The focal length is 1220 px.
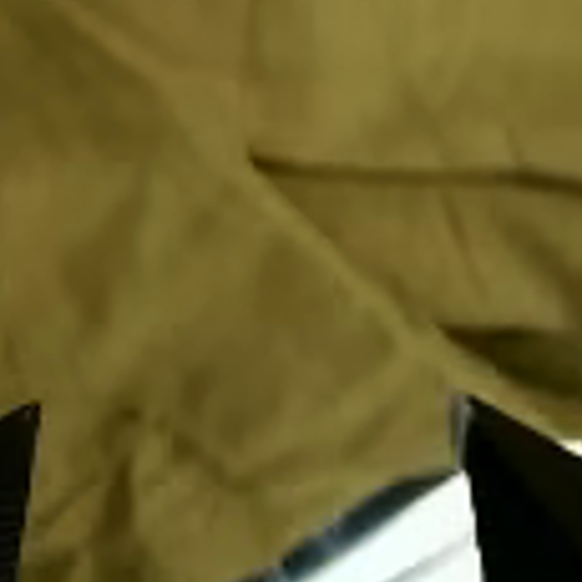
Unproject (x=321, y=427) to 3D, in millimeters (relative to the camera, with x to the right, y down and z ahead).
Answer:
(7, 31, 276)

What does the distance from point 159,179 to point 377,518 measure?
0.102 meters

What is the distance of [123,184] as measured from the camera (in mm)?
240

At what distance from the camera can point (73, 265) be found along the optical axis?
240 mm

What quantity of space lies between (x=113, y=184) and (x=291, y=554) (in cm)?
10.2

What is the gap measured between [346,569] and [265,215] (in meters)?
0.093

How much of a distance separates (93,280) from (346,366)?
0.063 m

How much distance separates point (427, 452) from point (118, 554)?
0.075 meters

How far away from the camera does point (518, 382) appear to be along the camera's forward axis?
29.2 cm

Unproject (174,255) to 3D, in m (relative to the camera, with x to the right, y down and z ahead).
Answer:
(-0.024, -0.007, 0.251)

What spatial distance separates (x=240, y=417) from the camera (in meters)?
0.269

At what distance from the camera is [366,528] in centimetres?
29.2

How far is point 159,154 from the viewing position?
9.46 inches

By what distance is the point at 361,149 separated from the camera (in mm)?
258

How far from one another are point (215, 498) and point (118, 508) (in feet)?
0.074

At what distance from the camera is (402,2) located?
0.250 metres

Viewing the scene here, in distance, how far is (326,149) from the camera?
0.837 ft

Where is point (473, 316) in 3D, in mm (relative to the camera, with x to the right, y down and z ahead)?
(41, 6, 280)
